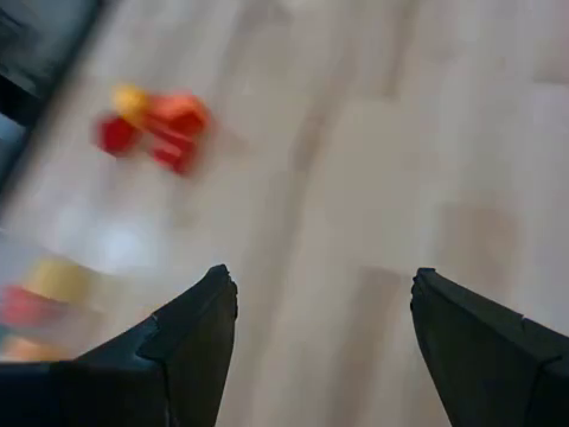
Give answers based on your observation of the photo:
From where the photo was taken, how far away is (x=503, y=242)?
8.67 inches

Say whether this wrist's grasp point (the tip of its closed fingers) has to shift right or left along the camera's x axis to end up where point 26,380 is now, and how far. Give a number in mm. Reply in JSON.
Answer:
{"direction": "left", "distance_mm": 36}

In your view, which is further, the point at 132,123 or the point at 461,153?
the point at 132,123

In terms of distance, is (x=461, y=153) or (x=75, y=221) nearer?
(x=461, y=153)

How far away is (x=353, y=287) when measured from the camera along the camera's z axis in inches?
9.62

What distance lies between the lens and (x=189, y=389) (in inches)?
2.71

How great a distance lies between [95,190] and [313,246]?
0.243 meters

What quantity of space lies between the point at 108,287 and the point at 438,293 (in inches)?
12.04

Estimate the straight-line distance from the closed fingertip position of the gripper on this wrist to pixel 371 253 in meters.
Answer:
0.147

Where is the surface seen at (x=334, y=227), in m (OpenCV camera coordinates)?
(0.035, 0.009, 0.266)

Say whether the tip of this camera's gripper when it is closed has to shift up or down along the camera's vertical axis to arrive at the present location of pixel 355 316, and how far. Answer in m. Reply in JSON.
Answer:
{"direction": "down", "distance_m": 0.044}

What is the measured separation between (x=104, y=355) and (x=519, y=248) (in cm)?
22.5

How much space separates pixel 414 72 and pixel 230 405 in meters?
0.270

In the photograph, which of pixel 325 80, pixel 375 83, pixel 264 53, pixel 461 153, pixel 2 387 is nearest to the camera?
pixel 2 387

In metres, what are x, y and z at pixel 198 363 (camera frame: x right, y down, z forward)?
(-0.016, 0.029, 0.073)

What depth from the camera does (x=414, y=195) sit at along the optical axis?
25.2 cm

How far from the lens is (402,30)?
311 mm

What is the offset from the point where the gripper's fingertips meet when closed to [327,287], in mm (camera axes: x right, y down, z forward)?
(17, 28, 142)

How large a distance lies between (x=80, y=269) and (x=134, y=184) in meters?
0.090

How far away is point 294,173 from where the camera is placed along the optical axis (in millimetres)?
297

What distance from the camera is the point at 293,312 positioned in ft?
0.833

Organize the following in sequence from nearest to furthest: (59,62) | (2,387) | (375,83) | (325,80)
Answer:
(2,387)
(375,83)
(325,80)
(59,62)

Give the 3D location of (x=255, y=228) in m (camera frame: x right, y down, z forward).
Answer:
(-0.022, 0.011, 0.292)

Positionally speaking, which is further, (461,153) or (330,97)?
(330,97)

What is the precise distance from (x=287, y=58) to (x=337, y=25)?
52 millimetres

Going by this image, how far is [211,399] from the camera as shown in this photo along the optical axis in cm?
8.0

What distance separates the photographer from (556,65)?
248 mm
